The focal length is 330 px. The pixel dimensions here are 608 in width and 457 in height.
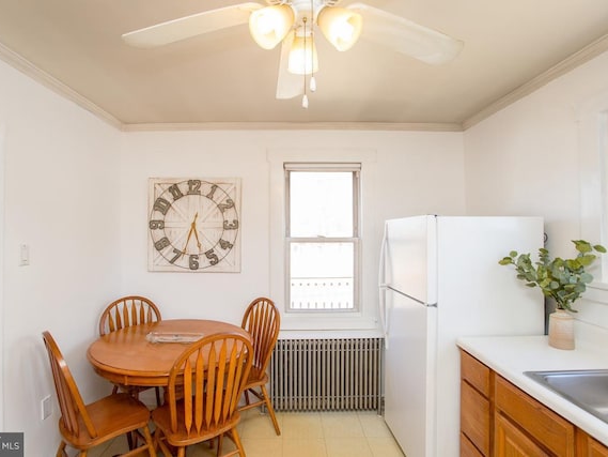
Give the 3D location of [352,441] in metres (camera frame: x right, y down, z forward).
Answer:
(0.33, 1.49, 2.35)

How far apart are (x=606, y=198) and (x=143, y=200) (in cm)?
306

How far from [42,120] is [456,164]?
3.03m

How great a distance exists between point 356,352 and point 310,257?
0.86 m

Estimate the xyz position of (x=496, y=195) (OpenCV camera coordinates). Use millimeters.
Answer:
(1404, -243, 2499)

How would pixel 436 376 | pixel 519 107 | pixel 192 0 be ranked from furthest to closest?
pixel 519 107, pixel 436 376, pixel 192 0

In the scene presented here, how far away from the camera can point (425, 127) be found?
114 inches

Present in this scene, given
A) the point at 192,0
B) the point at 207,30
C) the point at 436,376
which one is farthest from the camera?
the point at 436,376

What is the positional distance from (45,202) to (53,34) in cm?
94

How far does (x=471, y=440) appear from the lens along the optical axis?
175cm

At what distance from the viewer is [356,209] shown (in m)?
2.96

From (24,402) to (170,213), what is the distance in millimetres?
1538

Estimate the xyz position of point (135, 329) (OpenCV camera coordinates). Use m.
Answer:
(-1.24, 0.74, 2.40)

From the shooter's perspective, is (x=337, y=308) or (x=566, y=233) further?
(x=337, y=308)

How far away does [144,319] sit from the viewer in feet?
8.83

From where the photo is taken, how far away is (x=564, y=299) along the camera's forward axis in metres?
1.73

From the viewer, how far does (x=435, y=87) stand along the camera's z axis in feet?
7.09

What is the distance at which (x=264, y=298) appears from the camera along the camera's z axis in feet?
8.80

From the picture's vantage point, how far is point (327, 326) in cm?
282

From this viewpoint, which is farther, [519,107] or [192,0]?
[519,107]

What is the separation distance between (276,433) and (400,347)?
3.61 feet

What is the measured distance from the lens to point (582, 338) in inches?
70.0

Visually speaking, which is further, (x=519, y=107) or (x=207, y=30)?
(x=519, y=107)
